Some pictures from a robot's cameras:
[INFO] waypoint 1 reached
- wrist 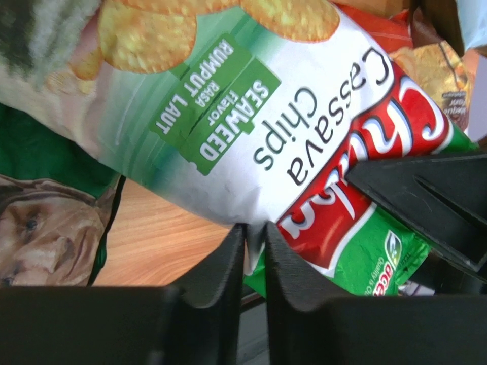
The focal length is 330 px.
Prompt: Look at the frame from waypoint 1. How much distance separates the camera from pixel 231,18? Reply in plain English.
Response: The z-distance from the camera to pixel 231,18 is 127 mm.

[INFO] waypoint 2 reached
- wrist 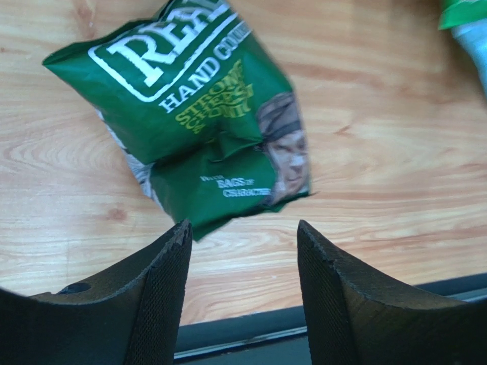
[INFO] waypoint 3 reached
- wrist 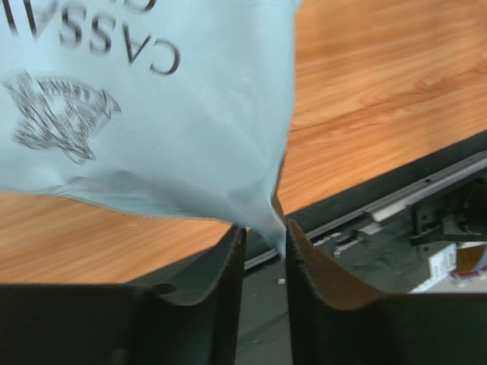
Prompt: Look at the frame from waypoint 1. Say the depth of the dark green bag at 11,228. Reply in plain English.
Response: The camera depth at the dark green bag at 11,228 is 140 mm.

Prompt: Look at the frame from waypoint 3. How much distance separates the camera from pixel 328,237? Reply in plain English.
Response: Relative to the camera, pixel 328,237 sits at a depth of 306 mm.

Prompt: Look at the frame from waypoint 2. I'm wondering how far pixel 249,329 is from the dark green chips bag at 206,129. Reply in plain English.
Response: The 3D distance between the dark green chips bag at 206,129 and pixel 249,329 comes to 230 mm.

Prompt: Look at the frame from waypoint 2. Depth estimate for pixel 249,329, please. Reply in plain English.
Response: The camera is separated from pixel 249,329 by 360 mm.

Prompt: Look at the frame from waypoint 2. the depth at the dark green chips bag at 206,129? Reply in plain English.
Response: The dark green chips bag at 206,129 has a depth from the camera of 258 mm.

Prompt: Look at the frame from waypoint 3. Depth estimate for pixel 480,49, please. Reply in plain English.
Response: The range from the camera to pixel 480,49 is 346 mm.

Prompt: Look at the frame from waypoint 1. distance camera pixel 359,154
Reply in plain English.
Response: The distance from the camera to pixel 359,154 is 161 mm.

